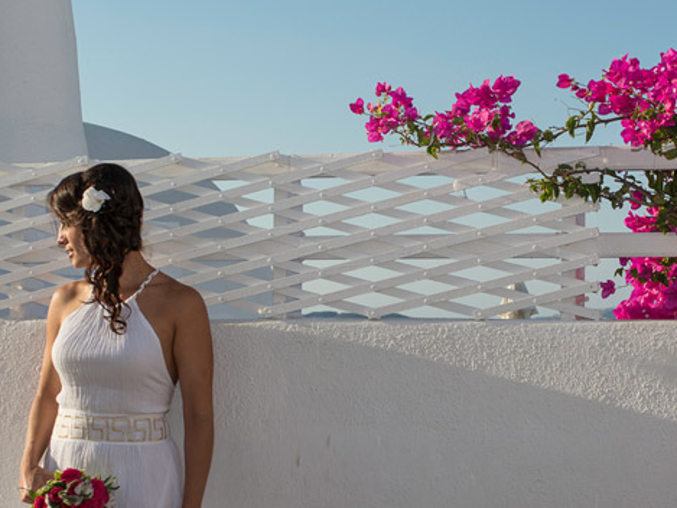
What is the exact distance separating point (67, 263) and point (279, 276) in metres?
0.85

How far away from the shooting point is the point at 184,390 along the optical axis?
342 cm

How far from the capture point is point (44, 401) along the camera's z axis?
3.75 metres

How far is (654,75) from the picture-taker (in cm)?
395

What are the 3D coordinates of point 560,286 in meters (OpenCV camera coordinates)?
(0.79, 0.12, 3.98)

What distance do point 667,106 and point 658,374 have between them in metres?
0.93

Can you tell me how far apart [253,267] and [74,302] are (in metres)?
0.83

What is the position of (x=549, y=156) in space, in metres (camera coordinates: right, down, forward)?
(0.76, -0.35, 4.05)

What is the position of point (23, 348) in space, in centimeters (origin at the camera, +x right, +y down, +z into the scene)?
(-120, 36, 440)

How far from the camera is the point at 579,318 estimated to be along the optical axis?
3987 mm

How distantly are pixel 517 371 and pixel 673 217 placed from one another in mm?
790

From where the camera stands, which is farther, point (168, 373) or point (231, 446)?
point (231, 446)

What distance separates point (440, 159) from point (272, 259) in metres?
0.73

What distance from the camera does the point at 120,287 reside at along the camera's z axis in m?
3.49

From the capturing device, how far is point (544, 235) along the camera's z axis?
4004 mm

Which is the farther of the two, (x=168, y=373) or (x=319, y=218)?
(x=319, y=218)

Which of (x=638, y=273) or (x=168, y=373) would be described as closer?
(x=168, y=373)

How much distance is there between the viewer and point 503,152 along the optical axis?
4065mm

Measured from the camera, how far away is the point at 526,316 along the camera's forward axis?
4296 mm

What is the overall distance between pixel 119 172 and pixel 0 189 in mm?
1339

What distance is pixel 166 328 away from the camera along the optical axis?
11.2 feet
